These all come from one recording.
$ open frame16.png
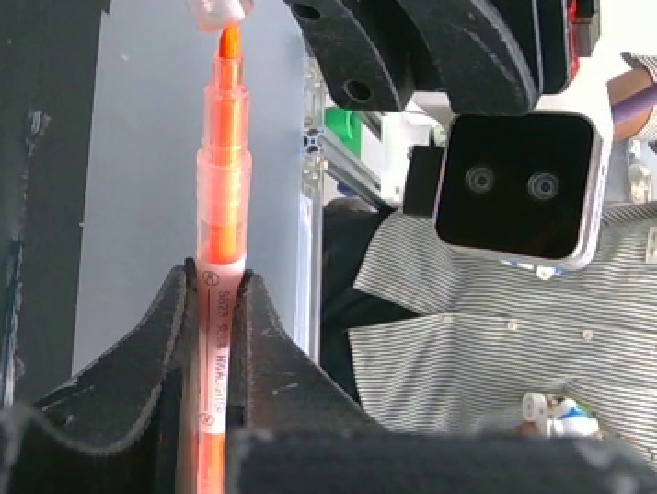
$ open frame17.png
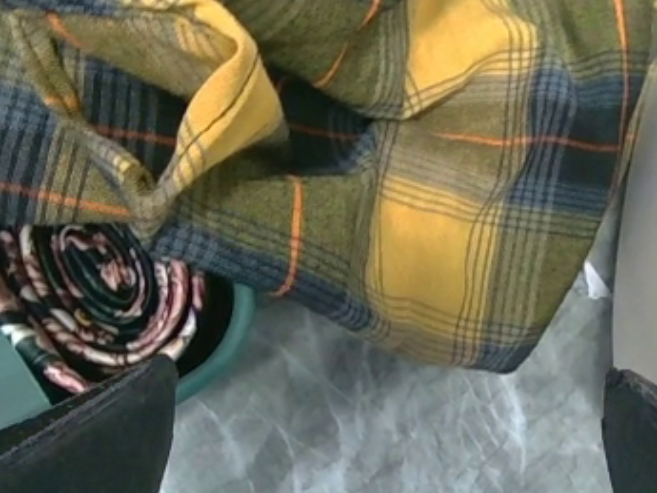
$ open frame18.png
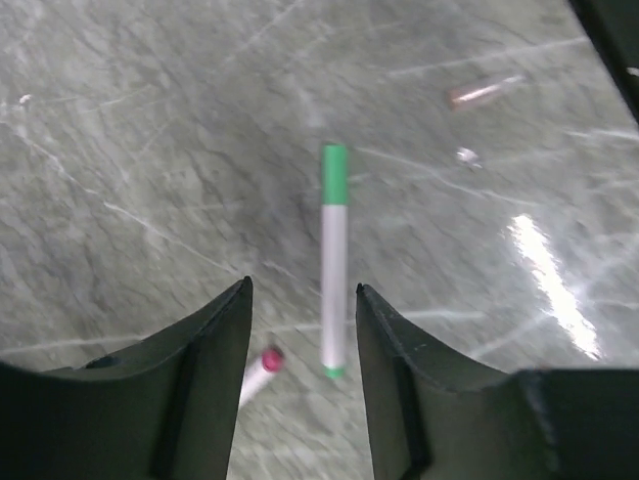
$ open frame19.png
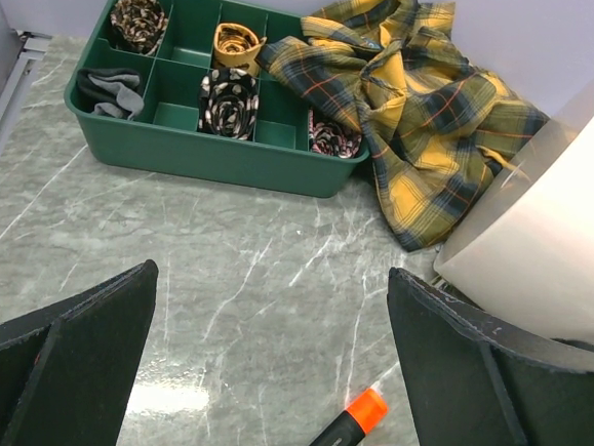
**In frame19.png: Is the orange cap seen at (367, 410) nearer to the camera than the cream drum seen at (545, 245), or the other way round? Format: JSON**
{"answer": "cream drum"}

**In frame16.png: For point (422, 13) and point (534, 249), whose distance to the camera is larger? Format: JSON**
{"answer": "point (534, 249)"}

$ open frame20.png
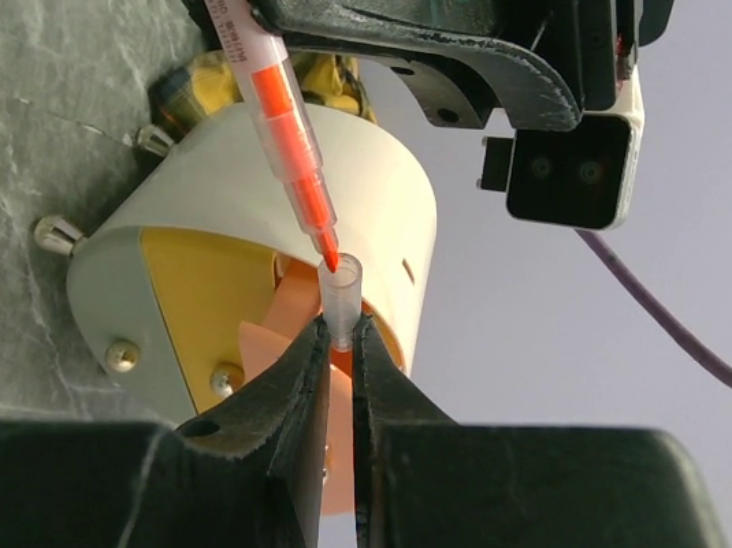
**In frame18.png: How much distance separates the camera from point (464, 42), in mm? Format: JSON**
{"answer_mm": 197}

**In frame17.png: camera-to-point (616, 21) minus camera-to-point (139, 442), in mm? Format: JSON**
{"answer_mm": 115}

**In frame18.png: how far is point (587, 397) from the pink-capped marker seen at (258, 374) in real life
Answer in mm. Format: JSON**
{"answer_mm": 208}

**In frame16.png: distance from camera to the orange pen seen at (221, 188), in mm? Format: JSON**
{"answer_mm": 127}

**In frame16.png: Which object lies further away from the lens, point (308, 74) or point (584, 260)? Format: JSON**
{"answer": "point (308, 74)"}

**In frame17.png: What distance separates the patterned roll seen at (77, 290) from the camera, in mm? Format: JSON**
{"answer_mm": 242}

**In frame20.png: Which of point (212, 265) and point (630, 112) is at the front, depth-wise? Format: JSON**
{"answer": "point (630, 112)"}

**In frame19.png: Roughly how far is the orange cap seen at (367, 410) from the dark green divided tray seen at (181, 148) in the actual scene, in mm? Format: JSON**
{"answer_mm": 307}

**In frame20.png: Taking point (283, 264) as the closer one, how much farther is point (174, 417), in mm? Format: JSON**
{"answer_mm": 127}

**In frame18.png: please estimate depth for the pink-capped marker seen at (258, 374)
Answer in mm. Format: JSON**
{"answer_mm": 223}

